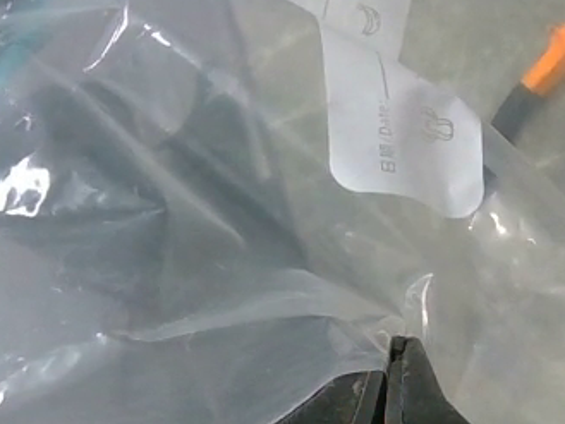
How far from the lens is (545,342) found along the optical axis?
0.311 m

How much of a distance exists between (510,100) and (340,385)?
27.8 centimetres

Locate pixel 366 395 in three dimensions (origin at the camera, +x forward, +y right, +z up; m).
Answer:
(0.105, 0.012, -0.026)

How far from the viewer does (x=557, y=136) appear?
1.086 ft

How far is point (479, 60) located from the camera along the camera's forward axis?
0.371 metres

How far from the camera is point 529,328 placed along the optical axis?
315 mm

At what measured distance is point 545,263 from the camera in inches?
12.44

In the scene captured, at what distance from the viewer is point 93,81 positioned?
7.28 inches

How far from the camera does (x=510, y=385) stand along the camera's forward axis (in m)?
0.317

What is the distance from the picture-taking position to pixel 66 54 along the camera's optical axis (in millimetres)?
184

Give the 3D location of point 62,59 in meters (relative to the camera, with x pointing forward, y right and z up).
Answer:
(0.184, -0.049, 0.034)

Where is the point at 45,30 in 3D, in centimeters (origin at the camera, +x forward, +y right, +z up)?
(18.4, -5.2, 4.1)

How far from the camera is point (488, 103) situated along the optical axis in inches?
14.29
